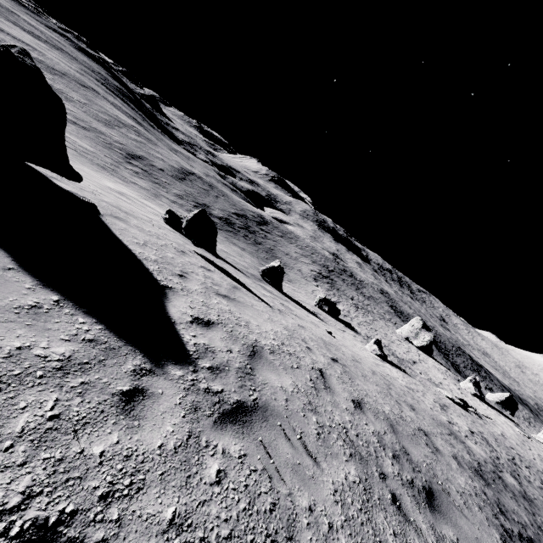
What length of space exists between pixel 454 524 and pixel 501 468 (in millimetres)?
9209

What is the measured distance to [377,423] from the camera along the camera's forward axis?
242 inches

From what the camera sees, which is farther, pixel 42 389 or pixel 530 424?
pixel 530 424

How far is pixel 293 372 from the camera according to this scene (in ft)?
18.1

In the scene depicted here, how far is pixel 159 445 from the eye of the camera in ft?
8.00

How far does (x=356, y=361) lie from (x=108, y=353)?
10.3m

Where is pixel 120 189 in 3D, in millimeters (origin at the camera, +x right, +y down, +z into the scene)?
(-10781, -5829, 19328)

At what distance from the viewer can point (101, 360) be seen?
9.39 ft

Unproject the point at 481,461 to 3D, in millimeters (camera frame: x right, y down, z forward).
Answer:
(7414, 6695, 9586)

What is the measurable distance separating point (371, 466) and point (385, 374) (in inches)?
411

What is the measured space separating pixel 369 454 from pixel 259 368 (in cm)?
242

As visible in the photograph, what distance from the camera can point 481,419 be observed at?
826 inches

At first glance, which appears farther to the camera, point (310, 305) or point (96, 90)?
point (96, 90)

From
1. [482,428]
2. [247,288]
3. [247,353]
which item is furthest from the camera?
[482,428]

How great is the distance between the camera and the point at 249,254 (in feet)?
121

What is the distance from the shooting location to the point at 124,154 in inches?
1436

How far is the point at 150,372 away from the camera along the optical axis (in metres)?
3.14

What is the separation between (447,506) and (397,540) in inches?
98.7

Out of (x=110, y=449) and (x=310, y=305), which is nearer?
(x=110, y=449)

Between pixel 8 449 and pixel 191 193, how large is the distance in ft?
148

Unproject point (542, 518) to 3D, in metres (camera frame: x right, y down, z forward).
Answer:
(8.44, 7.70, 8.45)

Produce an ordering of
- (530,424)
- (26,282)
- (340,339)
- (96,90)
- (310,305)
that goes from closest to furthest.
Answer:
(26,282) → (340,339) → (310,305) → (530,424) → (96,90)

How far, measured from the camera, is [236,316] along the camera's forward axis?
251 inches
